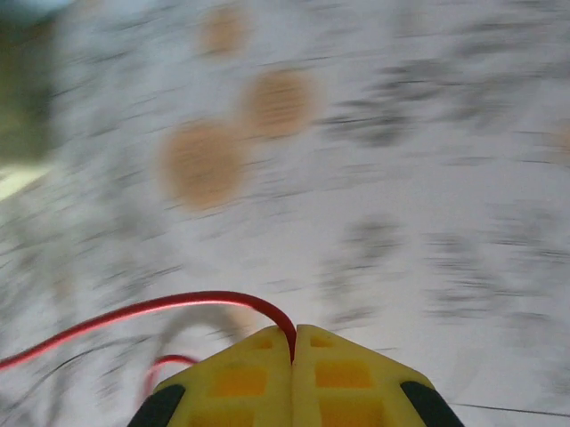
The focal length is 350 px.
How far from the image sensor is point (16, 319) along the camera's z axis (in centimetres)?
17.8

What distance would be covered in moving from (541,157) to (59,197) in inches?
7.95

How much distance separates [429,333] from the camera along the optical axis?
12.8 cm

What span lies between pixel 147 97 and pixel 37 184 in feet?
0.242

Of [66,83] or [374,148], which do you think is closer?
[374,148]

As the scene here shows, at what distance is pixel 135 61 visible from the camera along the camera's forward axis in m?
0.151

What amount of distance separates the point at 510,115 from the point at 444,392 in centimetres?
10.2

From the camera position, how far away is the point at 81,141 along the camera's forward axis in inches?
6.32

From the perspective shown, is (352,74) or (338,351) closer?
(338,351)

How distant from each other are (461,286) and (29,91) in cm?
21.0

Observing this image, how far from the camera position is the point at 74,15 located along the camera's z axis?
0.157 meters

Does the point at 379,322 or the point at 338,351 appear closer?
the point at 338,351

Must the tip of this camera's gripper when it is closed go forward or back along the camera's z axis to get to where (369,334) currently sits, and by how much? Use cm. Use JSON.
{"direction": "forward", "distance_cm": 4.0}

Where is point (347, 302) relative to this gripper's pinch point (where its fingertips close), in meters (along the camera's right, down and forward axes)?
(0.022, -0.001, 0.041)

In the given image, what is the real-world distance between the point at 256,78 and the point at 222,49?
2.0 centimetres

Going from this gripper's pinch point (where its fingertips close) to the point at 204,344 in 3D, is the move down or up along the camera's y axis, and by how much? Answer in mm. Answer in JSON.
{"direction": "down", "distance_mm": 22}

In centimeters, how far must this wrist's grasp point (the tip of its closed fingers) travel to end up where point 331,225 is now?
5.4

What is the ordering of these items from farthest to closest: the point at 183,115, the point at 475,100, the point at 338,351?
the point at 183,115 → the point at 475,100 → the point at 338,351

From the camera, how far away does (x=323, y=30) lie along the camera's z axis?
0.130m

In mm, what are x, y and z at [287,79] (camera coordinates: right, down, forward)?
(0, -52, 135)

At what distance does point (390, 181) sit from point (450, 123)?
0.094 ft

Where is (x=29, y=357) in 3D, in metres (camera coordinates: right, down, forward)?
(-0.132, 0.074, 0.176)

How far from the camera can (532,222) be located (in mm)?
117

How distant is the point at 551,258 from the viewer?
116 mm

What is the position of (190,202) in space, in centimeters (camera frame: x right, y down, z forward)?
(-4.2, -0.5, 14.9)

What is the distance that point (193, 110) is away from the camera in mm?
146

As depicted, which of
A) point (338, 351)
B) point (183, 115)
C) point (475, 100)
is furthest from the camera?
point (183, 115)
